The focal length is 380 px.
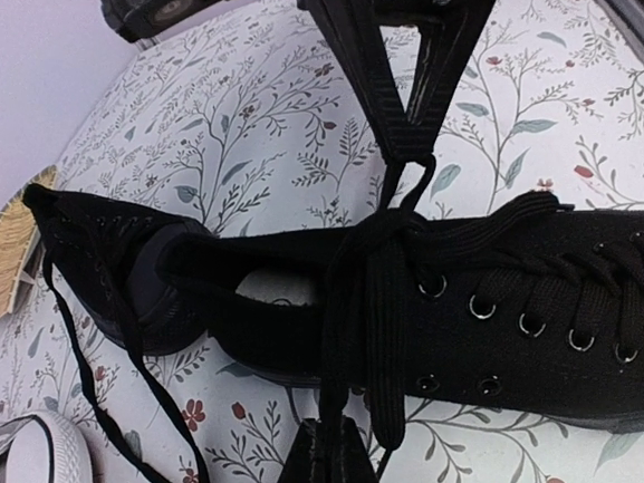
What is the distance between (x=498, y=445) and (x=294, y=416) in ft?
0.295

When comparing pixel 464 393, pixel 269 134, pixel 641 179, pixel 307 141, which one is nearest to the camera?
pixel 464 393

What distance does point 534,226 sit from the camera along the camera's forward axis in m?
0.112

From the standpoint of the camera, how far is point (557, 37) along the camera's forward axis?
0.743 feet

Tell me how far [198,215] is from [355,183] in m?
0.117

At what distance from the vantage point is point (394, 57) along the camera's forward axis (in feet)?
0.915

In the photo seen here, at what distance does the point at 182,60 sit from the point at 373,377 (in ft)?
1.675

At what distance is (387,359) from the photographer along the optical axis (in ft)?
0.351

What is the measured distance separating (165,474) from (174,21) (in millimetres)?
213

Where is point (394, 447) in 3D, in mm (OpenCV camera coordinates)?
(24, 69, 113)

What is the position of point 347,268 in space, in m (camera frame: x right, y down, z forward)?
(0.008, 0.008, 0.113)

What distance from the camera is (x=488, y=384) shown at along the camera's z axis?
0.334 feet

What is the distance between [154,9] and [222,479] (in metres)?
0.200

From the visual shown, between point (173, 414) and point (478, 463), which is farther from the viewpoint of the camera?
point (173, 414)

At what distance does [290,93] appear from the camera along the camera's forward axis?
11.93 inches

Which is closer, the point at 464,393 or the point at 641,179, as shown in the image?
the point at 464,393

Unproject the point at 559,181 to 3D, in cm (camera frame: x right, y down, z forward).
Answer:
(12.4, -3.1, 17.0)

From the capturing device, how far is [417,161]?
141mm

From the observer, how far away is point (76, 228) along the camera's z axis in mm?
213

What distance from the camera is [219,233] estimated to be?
243 mm

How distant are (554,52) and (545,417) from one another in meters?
0.244

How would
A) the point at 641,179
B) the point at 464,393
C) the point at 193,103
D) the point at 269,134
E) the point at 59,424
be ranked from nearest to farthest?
the point at 464,393 < the point at 641,179 < the point at 59,424 < the point at 269,134 < the point at 193,103

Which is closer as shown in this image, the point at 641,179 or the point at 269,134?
the point at 641,179
